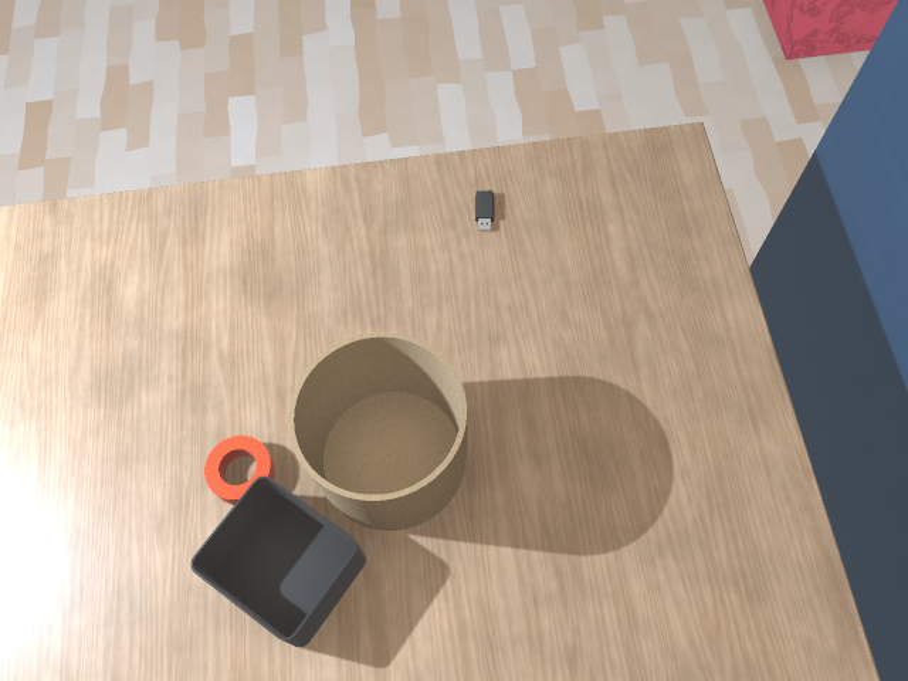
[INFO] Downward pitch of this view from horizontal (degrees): 64
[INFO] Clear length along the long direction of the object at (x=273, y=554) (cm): 10
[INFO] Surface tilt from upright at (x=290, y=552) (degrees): 90
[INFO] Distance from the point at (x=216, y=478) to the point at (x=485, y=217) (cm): 35
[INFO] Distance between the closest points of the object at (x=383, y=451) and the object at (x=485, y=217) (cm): 18
